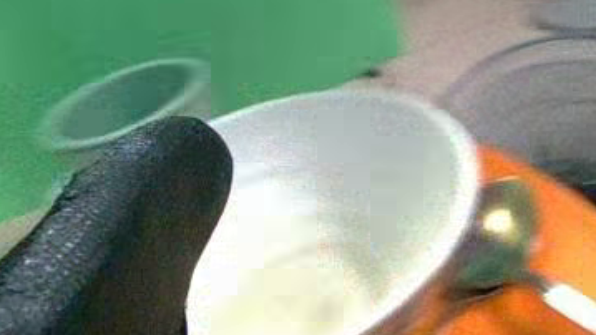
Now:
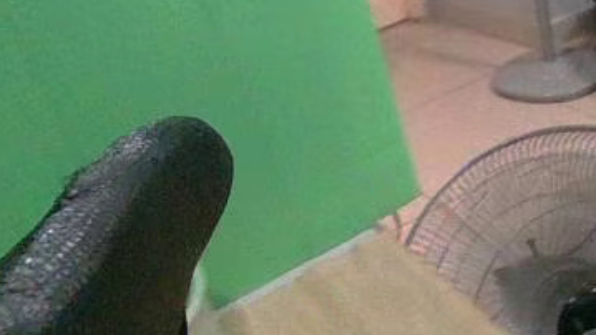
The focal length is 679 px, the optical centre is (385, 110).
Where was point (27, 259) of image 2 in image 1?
on the gripper
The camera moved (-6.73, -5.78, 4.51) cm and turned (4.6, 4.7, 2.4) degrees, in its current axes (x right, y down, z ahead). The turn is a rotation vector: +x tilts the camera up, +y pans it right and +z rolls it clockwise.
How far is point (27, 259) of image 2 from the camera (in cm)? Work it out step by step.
Match in image 1: it moves with the camera, so can't triangulate
Estimated depth ≈ 6.4 cm
